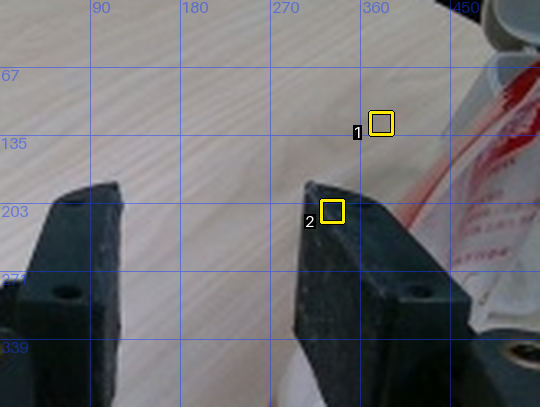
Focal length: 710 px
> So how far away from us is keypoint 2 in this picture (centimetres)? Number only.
10.5
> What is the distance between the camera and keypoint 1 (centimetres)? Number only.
47.1
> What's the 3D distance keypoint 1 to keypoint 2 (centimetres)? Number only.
37.5
